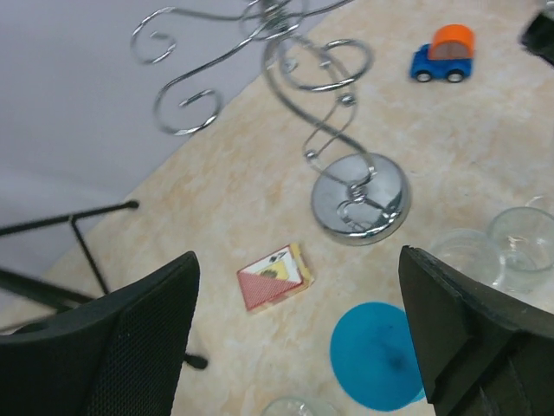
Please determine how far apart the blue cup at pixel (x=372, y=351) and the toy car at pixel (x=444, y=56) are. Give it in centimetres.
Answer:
It's about 46.6 cm.
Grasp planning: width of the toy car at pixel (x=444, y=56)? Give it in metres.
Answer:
Somewhere near 0.092 m.
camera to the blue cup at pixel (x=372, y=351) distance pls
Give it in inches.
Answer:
It's roughly 12.5 in from the lens.
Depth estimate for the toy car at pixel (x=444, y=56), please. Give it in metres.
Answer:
The camera is 0.574 m from the toy car at pixel (x=444, y=56).
